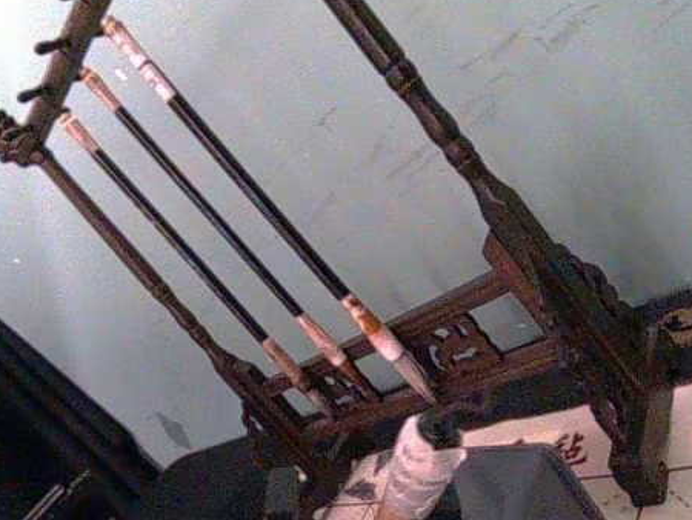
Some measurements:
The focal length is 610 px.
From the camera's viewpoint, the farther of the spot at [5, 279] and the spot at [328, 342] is the spot at [5, 279].
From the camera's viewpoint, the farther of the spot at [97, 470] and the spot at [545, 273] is the spot at [97, 470].
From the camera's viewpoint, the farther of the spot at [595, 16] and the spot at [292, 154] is the spot at [292, 154].
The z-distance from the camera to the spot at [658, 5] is 29.8 cm.
